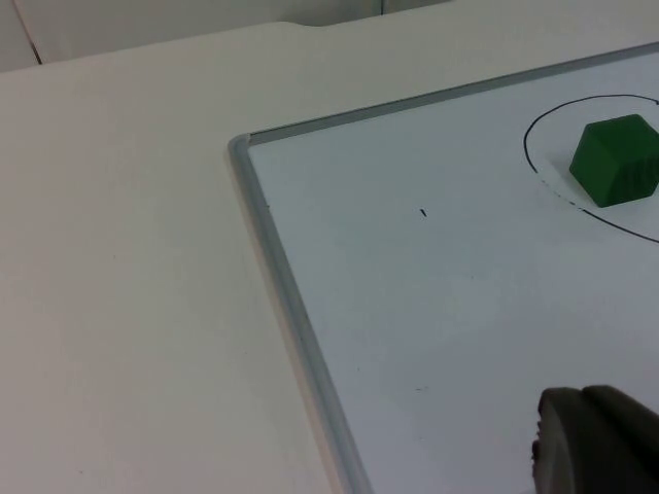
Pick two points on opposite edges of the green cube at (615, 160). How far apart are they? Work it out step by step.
Physical size ≈ 6.7 cm
Edges: (607, 120), (624, 202)
Size in pixels = √((624 − 607)² + (202 − 120)²) = 84 px
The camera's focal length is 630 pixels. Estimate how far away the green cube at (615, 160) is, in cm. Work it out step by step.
Distance from the camera = focal length × physical size ÷ size in pixels = 630 × 6.7 ÷ 84 = 50.2 cm
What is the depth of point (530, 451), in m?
0.386
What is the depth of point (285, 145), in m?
0.583
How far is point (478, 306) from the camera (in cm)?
45.8
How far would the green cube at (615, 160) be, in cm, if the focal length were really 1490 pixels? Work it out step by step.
Distance from the camera = focal length × physical size ÷ size in pixels = 1490 × 6.7 ÷ 84 = 118.8 cm
